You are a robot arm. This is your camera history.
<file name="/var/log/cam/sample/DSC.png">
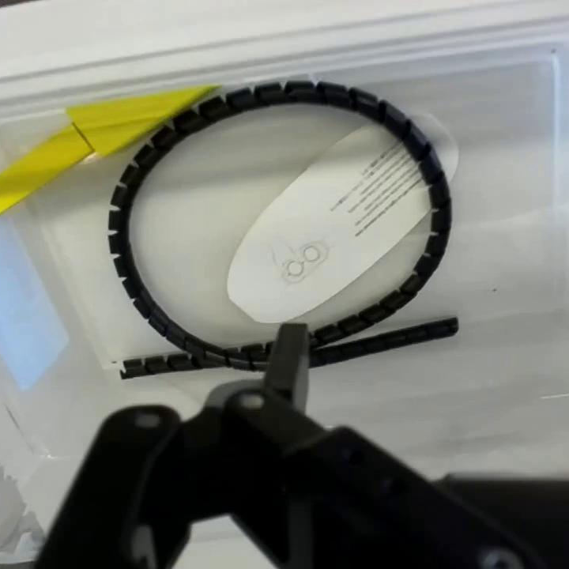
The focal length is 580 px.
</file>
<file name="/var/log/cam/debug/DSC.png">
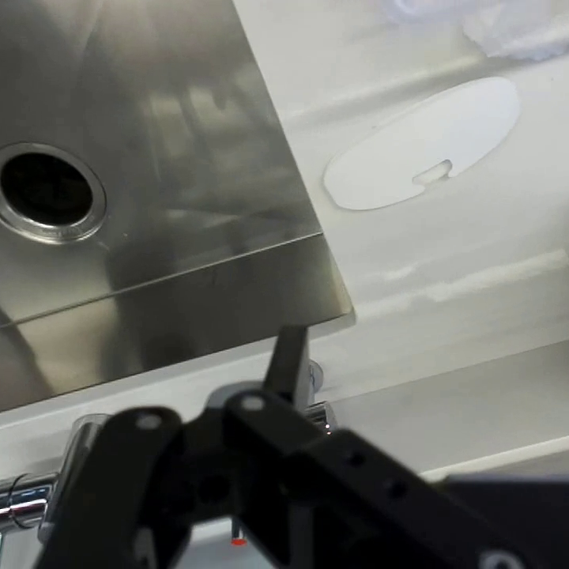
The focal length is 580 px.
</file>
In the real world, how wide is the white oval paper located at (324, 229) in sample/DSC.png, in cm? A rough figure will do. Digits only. 6
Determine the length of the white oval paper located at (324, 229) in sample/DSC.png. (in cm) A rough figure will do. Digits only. 13
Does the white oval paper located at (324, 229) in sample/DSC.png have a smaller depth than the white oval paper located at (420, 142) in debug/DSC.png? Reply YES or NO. YES
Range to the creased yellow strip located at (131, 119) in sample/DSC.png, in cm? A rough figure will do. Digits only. 25
